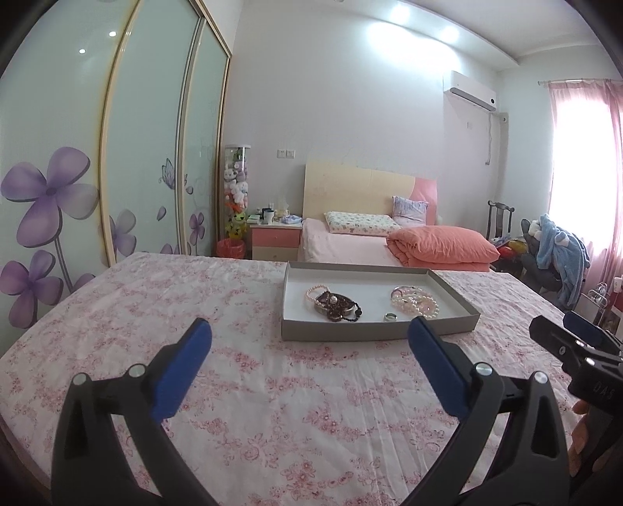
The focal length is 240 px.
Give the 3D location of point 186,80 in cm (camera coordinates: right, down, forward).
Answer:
(-84.6, -118.1, 114.0)

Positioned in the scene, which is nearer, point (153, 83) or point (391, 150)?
point (153, 83)

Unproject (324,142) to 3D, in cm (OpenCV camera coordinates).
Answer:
(14.1, -110.8, 219.2)

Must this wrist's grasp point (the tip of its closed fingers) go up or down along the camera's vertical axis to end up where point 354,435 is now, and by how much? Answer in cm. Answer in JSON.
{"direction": "down", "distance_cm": 13.4}

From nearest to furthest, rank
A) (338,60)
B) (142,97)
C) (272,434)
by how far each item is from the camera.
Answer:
(272,434) → (142,97) → (338,60)

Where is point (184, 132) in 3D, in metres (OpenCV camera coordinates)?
(-0.850, -0.815, 1.298)

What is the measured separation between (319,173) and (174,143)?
4.524 feet

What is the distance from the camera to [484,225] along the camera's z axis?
8.535 ft

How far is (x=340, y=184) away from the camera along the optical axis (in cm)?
227.7

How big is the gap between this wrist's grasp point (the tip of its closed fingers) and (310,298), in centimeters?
26.4

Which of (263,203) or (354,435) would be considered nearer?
(354,435)

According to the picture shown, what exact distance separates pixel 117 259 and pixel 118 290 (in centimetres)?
70.4

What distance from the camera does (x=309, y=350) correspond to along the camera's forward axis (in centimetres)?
29.0

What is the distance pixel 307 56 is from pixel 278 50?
31.0cm

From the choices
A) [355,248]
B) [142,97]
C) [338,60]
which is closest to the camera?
[142,97]

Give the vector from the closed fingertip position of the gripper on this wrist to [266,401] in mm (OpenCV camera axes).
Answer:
(-45, 115, 76)

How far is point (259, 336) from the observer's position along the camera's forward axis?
1.003 ft

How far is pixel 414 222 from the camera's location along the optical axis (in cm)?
221.9

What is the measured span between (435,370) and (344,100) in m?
2.561

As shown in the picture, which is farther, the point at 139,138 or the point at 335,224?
the point at 335,224

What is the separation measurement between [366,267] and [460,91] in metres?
2.917

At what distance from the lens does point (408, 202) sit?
7.397 feet

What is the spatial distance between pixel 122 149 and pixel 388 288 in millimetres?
1194

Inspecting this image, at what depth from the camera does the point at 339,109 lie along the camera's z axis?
208.1cm

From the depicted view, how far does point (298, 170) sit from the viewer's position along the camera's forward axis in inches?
89.31

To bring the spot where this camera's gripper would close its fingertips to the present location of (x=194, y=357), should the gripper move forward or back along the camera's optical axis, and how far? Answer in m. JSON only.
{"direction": "back", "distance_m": 0.047}

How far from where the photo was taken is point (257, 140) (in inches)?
84.00
